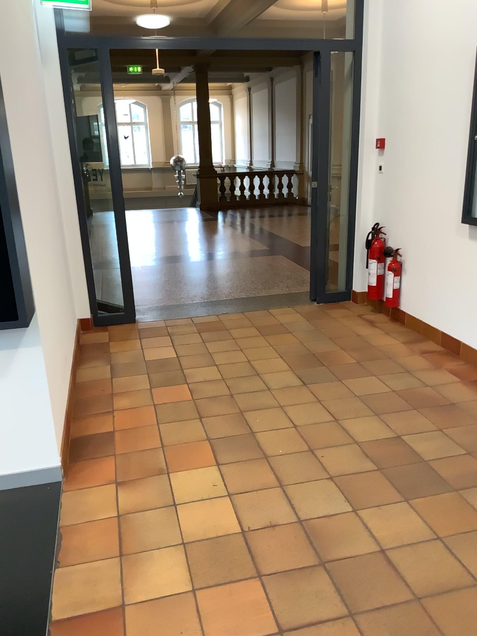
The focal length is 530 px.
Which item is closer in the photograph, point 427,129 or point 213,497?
point 213,497

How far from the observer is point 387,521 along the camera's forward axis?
2227 millimetres

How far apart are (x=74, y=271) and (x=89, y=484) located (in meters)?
2.05

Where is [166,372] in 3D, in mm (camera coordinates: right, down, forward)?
(-502, 436, 3738)

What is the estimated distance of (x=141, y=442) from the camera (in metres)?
2.86

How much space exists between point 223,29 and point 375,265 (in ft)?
7.77

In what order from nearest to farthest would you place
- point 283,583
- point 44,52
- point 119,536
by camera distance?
1. point 283,583
2. point 119,536
3. point 44,52

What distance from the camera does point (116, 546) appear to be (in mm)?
2119

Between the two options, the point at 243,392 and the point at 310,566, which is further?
the point at 243,392

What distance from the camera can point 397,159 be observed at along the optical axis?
14.7 ft

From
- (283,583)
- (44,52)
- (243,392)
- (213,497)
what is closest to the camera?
(283,583)

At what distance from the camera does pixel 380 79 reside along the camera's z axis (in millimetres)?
4633

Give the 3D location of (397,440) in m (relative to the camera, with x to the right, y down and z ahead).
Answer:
(0.86, 0.69, 2.84)

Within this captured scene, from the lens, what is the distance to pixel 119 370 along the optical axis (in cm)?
379

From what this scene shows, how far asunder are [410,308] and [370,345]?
1.98 feet

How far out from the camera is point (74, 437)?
116 inches

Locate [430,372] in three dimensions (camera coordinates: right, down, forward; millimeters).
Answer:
(1326, 425, 3645)

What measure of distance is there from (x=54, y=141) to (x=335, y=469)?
320cm

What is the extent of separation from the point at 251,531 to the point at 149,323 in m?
2.78

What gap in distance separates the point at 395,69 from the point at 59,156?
2.82 meters

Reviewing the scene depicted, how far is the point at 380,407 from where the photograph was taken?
3.19 meters

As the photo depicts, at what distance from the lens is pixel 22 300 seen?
211 centimetres

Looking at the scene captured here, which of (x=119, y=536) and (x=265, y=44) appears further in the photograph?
(x=265, y=44)
